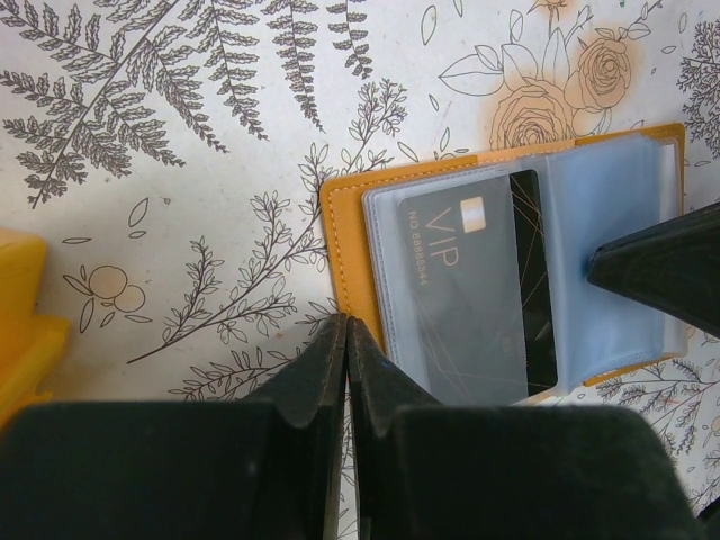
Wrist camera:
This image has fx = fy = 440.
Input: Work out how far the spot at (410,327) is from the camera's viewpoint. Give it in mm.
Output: 151 millimetres.
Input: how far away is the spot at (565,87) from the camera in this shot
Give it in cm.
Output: Estimated at 16.5 centimetres.
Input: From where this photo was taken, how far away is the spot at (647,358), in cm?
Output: 19.3 centimetres or so.
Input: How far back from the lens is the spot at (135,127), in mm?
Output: I'd say 122 millimetres.
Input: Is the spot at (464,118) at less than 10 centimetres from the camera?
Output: No
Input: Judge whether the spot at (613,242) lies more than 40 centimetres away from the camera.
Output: No
